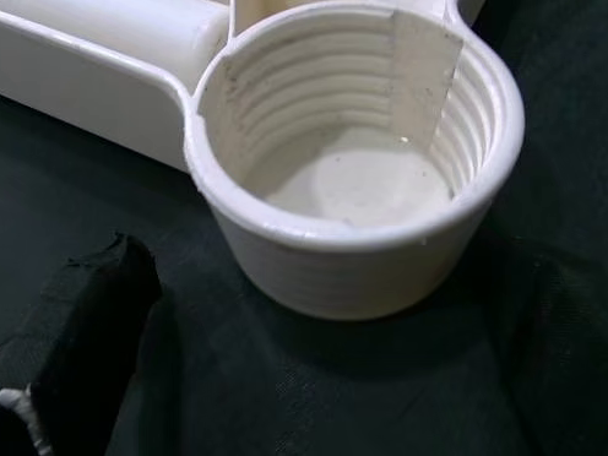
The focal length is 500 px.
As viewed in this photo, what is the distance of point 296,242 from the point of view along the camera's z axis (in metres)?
0.07

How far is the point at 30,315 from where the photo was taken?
0.224 feet

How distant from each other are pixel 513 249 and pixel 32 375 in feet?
0.24

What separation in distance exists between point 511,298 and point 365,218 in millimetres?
35

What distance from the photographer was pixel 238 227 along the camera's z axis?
75 millimetres

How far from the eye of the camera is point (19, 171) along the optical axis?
137mm

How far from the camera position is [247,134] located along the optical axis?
10.7cm

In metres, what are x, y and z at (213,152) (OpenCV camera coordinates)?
(-0.015, -0.013, 0.086)

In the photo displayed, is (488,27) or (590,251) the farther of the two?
(488,27)

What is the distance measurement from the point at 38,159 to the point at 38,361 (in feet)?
0.31

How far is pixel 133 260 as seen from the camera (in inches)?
3.52

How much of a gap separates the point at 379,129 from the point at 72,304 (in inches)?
3.06

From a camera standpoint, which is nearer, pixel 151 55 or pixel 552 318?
pixel 552 318

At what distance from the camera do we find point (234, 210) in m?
0.07

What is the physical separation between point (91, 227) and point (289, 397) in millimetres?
64

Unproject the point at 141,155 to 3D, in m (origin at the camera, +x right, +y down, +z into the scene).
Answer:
(-0.044, -0.020, 0.135)

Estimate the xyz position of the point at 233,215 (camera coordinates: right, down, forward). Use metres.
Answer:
(-0.010, -0.002, 0.073)

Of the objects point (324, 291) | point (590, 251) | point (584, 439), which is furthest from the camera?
point (590, 251)

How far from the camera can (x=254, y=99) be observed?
103mm

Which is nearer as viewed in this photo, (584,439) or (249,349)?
(584,439)

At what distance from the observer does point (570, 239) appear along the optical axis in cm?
11.1

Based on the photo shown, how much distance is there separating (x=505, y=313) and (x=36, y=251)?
0.11 meters

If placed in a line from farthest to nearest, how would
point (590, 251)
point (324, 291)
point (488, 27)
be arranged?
1. point (488, 27)
2. point (590, 251)
3. point (324, 291)
